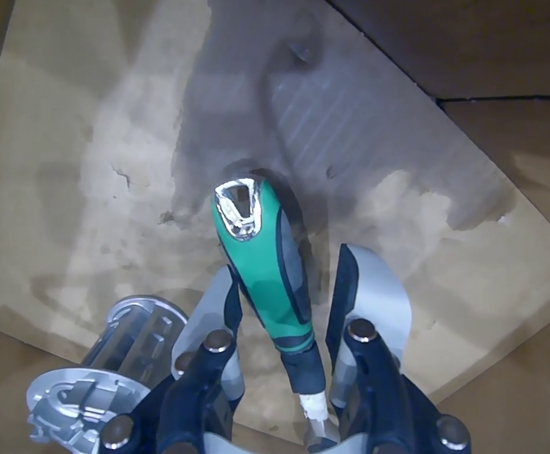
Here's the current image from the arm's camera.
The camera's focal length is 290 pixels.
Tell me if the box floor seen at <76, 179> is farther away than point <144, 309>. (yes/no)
no
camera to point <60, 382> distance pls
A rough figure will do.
approx. 10 centimetres
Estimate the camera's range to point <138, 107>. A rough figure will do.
approx. 11 centimetres
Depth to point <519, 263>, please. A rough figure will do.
approx. 13 centimetres
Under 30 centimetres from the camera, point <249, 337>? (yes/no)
yes
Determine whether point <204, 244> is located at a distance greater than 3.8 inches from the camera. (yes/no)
yes
